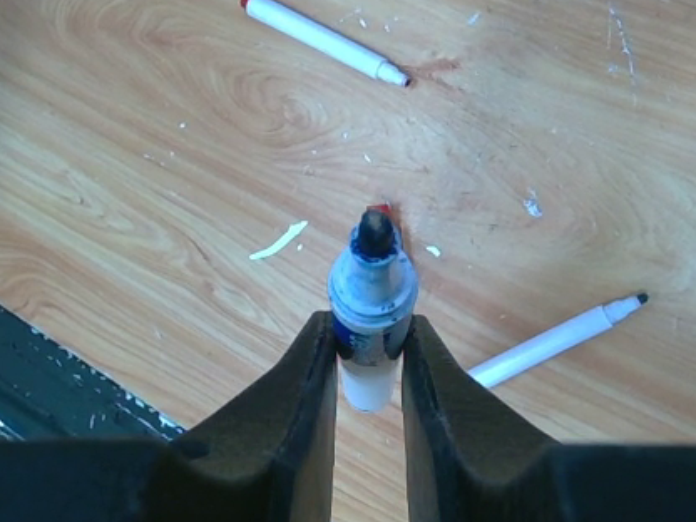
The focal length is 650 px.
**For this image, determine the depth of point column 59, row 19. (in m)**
About 0.329 metres

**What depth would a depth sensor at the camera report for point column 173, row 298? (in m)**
About 0.321 metres

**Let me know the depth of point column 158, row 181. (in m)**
About 0.316 metres

